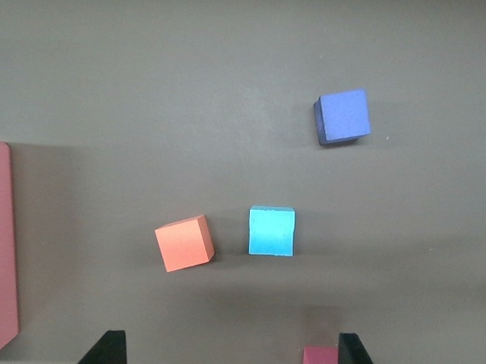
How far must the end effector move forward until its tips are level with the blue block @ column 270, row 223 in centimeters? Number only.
31.7
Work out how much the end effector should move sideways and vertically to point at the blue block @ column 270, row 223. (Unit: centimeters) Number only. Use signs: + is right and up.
(+2.9, +1.0)
